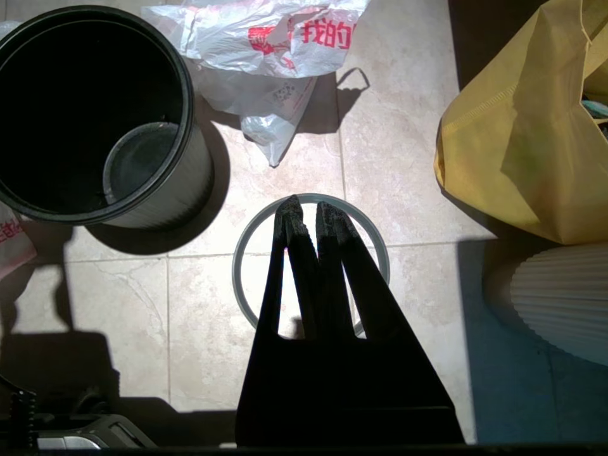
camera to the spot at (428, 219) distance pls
about 677mm
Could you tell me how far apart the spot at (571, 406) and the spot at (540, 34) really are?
about 530mm
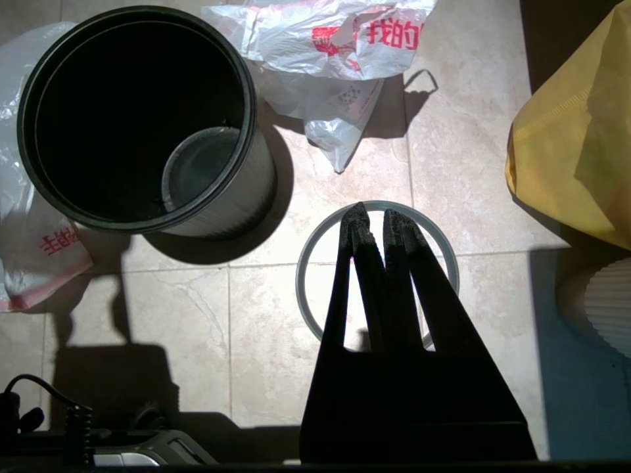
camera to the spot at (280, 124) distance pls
about 712mm
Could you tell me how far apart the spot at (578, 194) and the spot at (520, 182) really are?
about 93mm
